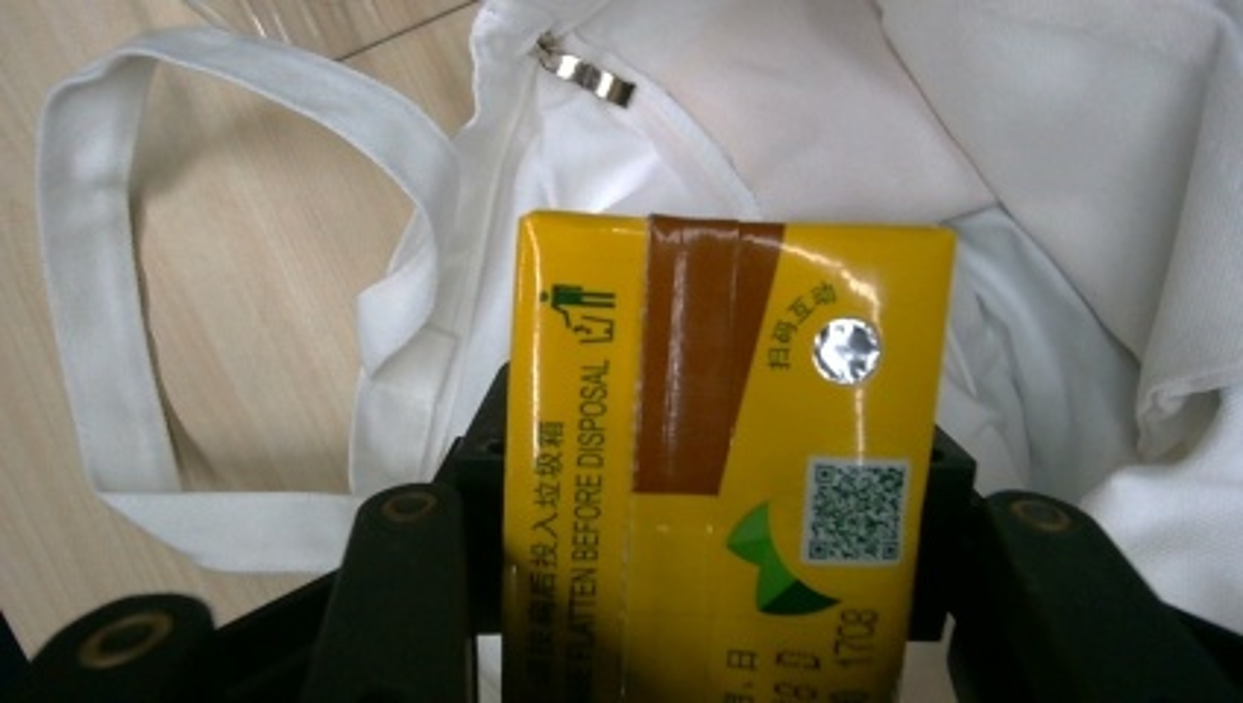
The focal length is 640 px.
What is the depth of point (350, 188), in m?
0.22
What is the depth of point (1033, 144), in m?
0.17
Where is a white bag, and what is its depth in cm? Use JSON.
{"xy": [1030, 121], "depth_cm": 17.1}
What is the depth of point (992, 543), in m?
0.07
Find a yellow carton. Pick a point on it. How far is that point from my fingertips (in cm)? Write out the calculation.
Where the fingertips would meet: pixel (670, 400), depth ≈ 11.2 cm
Yellow carton: pixel (728, 364), depth ≈ 6.8 cm
Ahead = object depth - fingertip depth = 6.8 - 11.2 = -4.4 cm
Right of the fingertips ≈ 0.3 cm
Down from the fingertips ≈ -0.7 cm
Distance = sqrt(ahead^2 + right^2 + down^2) = sqrt((-4.4)^2 + 0.3^2 + (-0.7)^2) = 4.5 cm
